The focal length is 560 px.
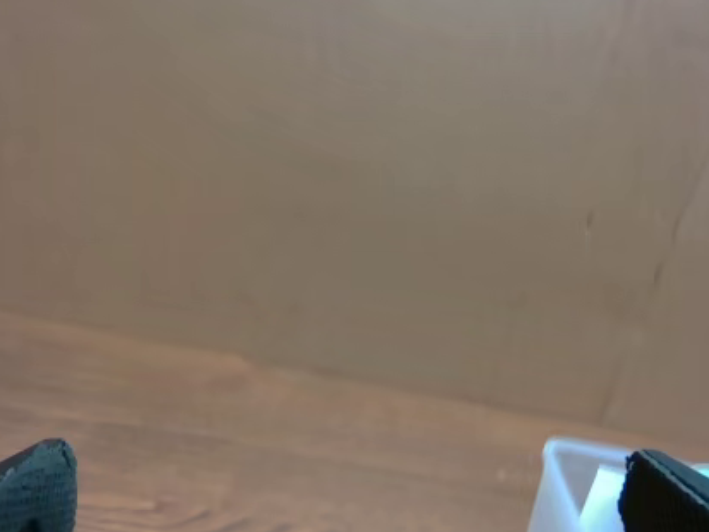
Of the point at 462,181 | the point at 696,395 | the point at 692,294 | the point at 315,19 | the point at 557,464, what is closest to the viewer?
the point at 557,464

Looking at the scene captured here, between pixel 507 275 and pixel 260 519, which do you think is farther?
pixel 507 275

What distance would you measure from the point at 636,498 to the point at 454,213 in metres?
0.520

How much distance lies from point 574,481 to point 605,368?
278 millimetres

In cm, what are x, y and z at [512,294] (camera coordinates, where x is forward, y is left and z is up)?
(62.8, -17.8, -3.2)

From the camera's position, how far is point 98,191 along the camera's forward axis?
0.584 m

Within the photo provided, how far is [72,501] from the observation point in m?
0.096

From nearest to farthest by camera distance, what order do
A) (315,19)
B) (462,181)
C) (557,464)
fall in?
(557,464), (315,19), (462,181)

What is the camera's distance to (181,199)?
1.931 feet

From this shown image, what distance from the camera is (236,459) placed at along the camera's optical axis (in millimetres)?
473

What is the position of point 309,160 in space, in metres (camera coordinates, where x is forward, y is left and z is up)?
(0.578, 0.046, 0.109)

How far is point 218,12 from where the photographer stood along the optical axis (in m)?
0.534

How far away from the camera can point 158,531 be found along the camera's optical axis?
382 millimetres

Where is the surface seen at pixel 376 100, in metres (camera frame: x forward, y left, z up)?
(0.562, -0.022, 0.166)

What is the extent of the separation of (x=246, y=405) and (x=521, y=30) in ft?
1.504

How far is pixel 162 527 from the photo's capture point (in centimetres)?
38.5

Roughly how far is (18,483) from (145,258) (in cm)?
56.0

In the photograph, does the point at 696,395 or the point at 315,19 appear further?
the point at 696,395

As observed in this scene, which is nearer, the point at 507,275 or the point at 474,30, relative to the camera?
the point at 474,30

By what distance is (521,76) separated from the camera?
0.557 metres

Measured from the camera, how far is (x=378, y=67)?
0.552m

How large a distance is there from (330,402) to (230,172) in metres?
0.265

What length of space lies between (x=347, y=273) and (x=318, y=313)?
5.7 centimetres
